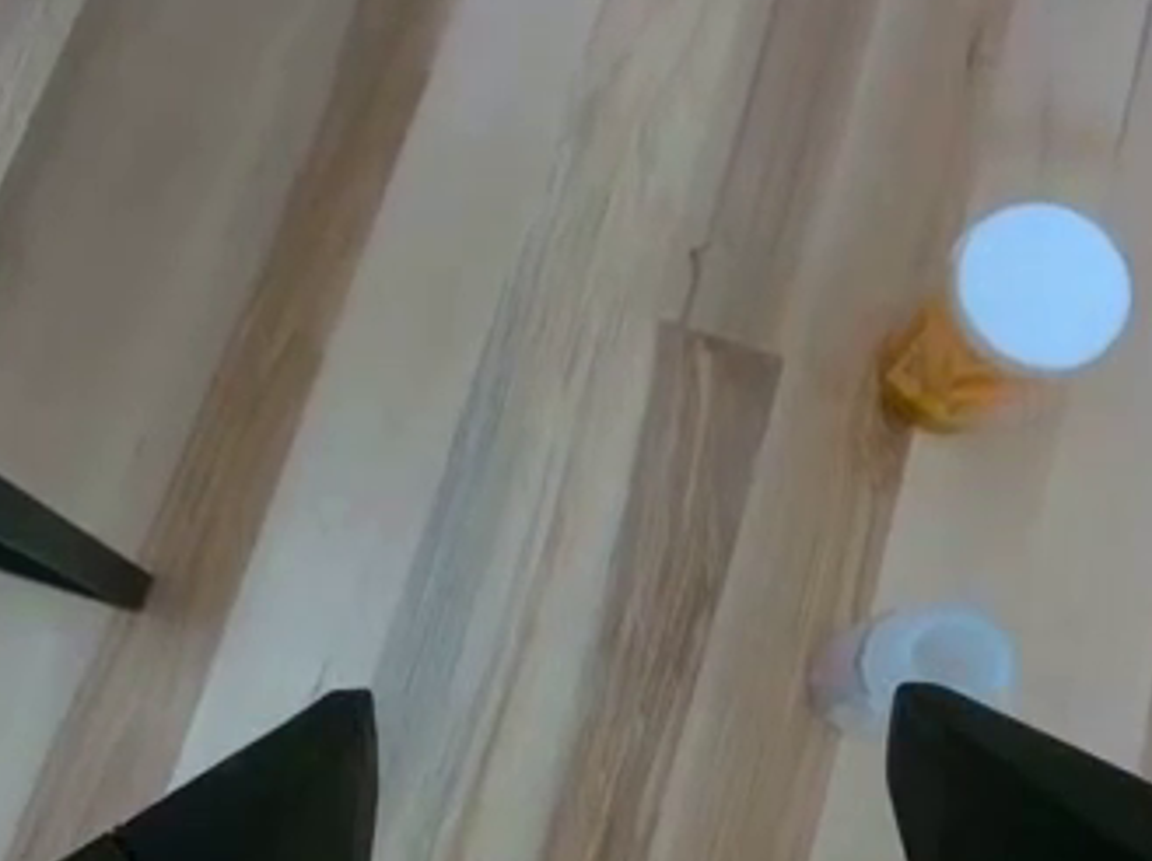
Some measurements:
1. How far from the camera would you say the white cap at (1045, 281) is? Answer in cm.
Roughly 28.5 centimeters.
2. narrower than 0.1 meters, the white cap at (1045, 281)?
Yes.
